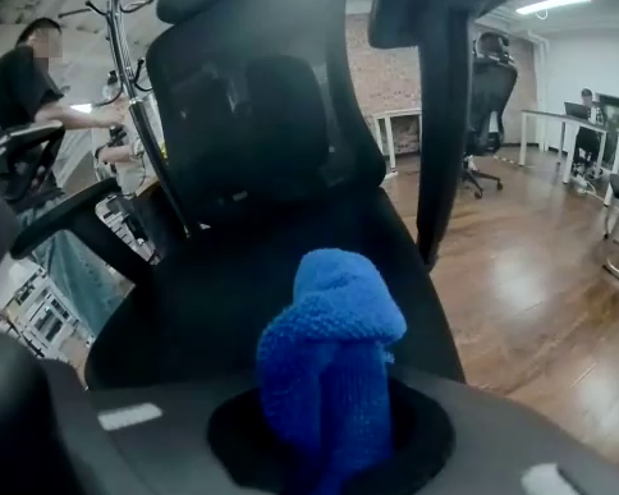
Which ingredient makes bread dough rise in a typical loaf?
Yeast
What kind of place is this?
An office with a wooden floor and a brick wall
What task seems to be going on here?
The gripper seems to be handling a blue cloth at an office chair, perhaps to wipe it.
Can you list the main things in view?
Office chairs, a blue cloth, white-legged tables, a coat stand, people
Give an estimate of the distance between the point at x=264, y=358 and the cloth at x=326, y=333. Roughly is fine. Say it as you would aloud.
three centimetres
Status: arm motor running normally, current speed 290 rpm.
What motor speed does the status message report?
290 rpm
